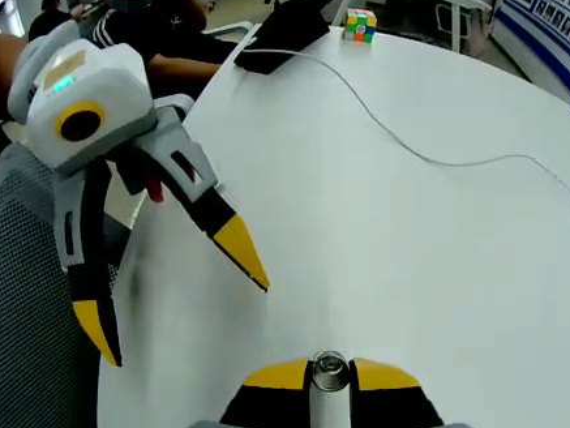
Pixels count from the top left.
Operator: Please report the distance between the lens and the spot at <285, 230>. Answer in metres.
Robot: The spot at <285, 230> sits about 0.246 m away.
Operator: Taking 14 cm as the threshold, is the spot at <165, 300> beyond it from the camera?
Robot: Yes.
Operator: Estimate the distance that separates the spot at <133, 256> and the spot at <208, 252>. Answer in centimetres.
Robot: Roughly 8.2 cm in a straight line.
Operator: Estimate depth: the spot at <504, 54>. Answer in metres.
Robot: I'd estimate 2.111 m.
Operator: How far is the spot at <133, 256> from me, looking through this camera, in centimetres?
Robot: Approximately 24.1 cm.
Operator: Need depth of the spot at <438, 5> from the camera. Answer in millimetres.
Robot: Looks like 1350 mm.
